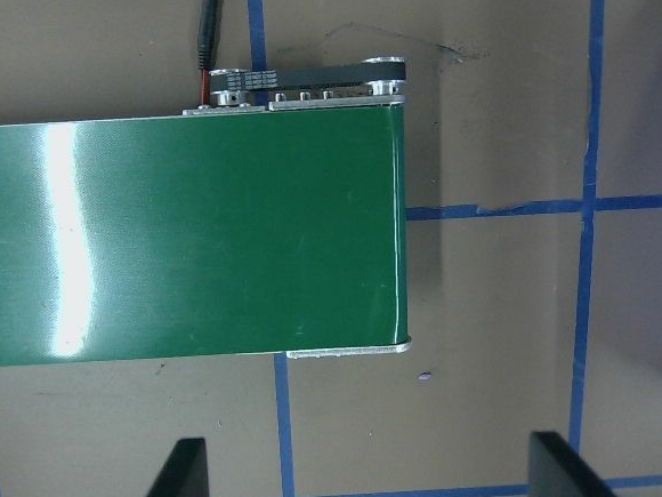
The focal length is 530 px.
Given the point at (573,203) and the point at (59,239), return the one closer to the camera.
The point at (59,239)
Given the point at (169,410) and the point at (45,72), return the one closer to the camera.
The point at (45,72)
Given the point at (198,187) and the point at (449,305), return the one closer to the camera.
The point at (198,187)
Camera distance of the point at (112,421)?
42.0 cm
